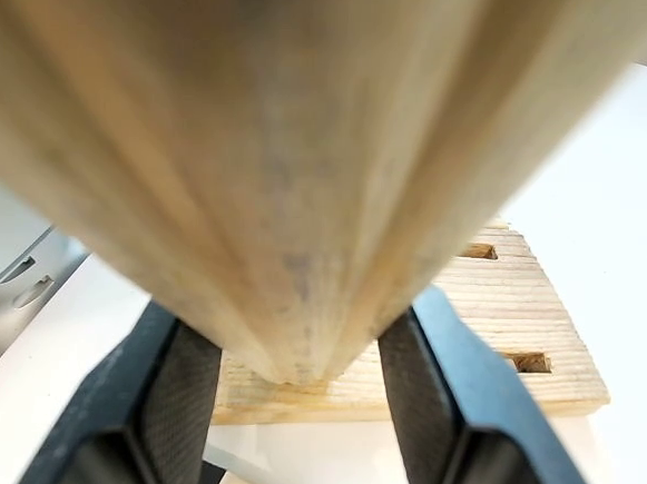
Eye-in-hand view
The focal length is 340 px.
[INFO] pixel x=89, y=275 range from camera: 221 mm.
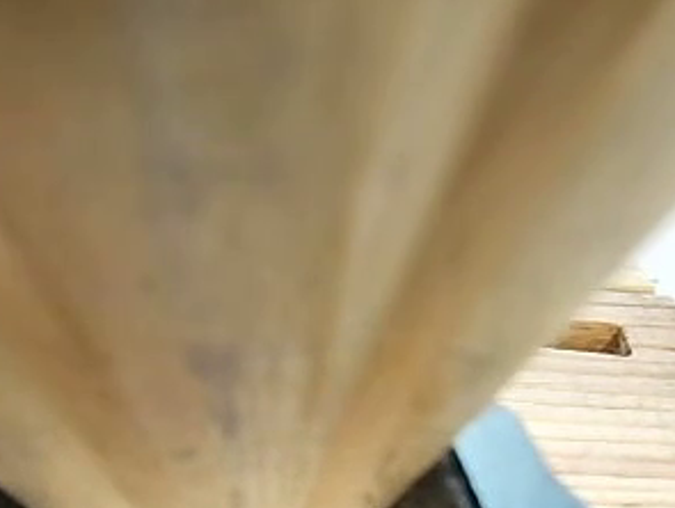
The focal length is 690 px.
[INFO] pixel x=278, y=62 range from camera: 45 mm.
